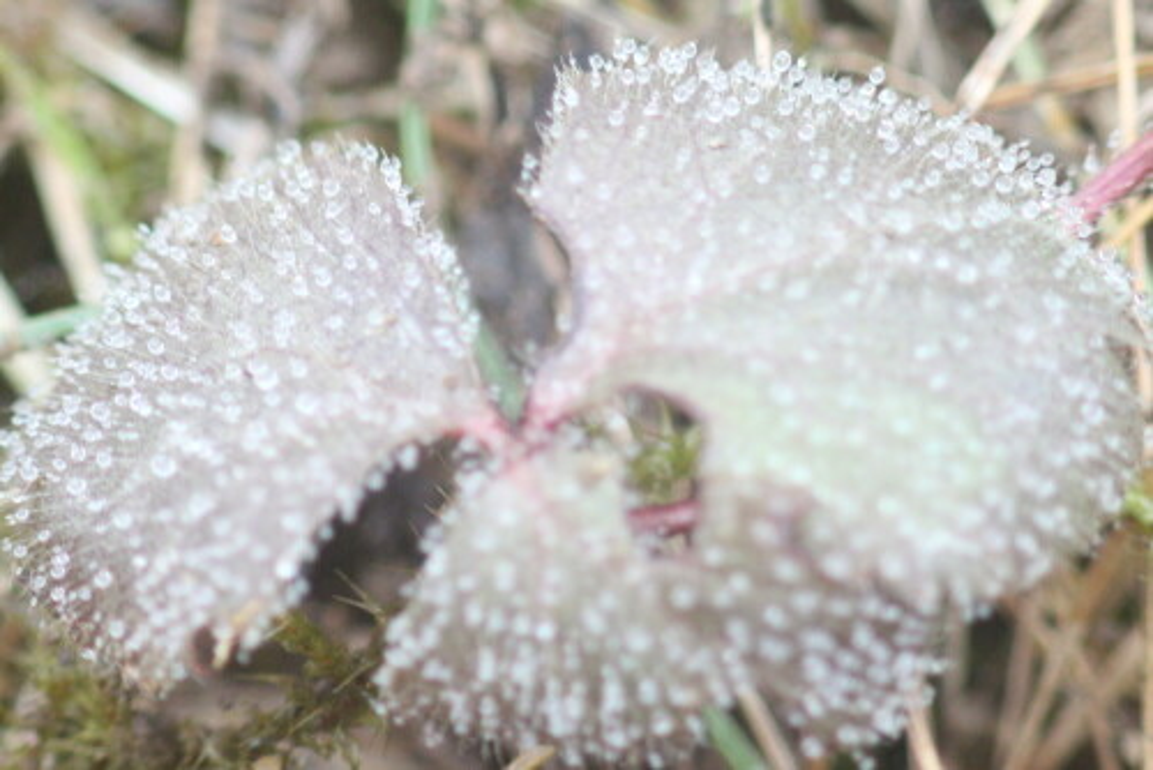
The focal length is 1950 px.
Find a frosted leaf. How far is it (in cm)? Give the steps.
Pixel: (635, 621)
Endpoints: (409, 607), (925, 644)
Size in the image = √((925 - 409)² + (644 - 607)²) = 517 px
True size ≈ 1.6 cm
Distance = focal length × true size / size in the image = 1950 × 1.6 / 517 = 6.0 cm
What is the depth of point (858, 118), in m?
0.07
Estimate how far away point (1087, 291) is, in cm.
6.5
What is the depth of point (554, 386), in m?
0.06
